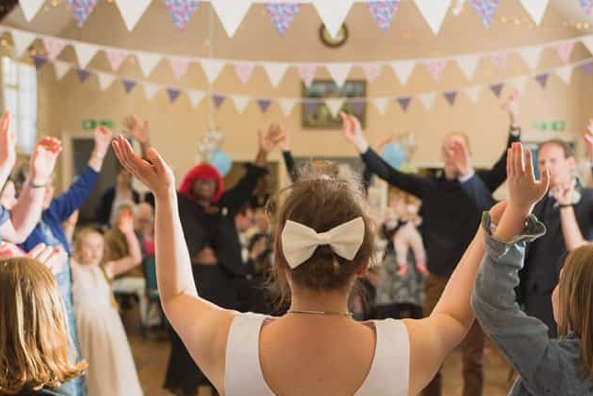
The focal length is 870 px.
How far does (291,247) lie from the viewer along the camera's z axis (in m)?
1.37

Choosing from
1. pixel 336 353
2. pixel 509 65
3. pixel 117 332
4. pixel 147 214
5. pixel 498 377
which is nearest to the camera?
pixel 336 353

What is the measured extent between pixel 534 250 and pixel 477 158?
8.61m

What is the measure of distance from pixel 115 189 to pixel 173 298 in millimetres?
7679

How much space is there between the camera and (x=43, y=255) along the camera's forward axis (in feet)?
6.98

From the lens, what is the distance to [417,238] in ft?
22.3

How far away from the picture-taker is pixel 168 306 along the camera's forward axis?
5.17 ft

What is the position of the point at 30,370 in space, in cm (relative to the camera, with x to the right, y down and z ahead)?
(-50, 33, 166)

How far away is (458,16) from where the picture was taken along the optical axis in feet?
39.8

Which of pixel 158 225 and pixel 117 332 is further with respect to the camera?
pixel 117 332

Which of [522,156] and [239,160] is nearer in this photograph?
[522,156]

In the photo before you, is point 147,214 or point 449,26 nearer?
point 147,214

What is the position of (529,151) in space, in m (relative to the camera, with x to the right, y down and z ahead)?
(0.37, -0.08, 1.38)

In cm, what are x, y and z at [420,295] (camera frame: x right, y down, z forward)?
(95, 75, 660)

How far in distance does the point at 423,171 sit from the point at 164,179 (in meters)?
10.8

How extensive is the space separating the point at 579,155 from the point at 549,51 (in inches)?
59.9

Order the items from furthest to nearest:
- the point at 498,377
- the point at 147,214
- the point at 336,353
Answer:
1. the point at 147,214
2. the point at 498,377
3. the point at 336,353

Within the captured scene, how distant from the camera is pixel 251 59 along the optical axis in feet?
41.1

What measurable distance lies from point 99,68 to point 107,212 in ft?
14.1

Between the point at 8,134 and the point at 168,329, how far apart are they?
5.42 meters

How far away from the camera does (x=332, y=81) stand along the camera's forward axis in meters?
12.6

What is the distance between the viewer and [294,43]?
497 inches

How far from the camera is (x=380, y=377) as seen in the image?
1.36 metres
